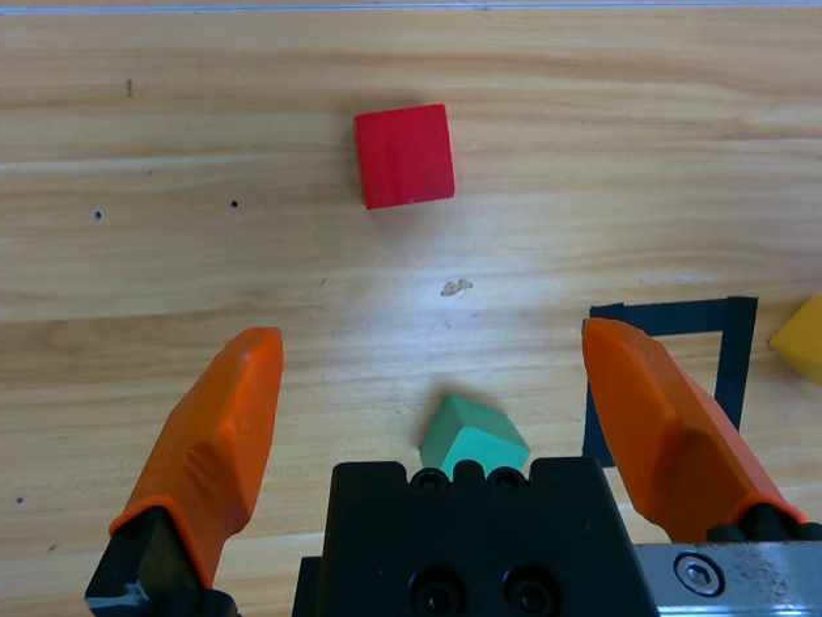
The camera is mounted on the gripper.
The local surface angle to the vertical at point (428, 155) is 90°.
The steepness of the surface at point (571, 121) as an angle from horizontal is 0°.
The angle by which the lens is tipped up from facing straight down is 15°.
